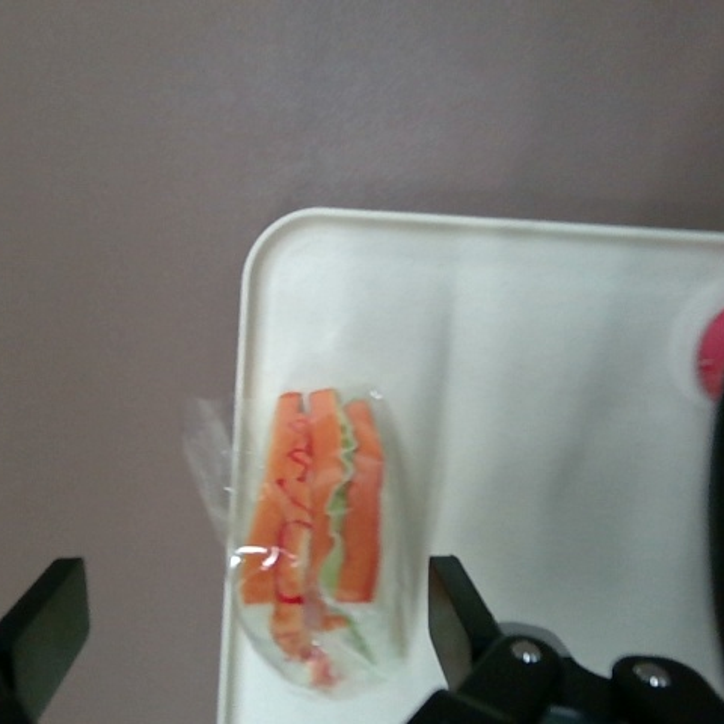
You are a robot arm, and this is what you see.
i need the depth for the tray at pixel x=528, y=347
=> 25.4 centimeters.
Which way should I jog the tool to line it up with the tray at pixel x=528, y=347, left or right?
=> Right.
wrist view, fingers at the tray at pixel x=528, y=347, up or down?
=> Up.
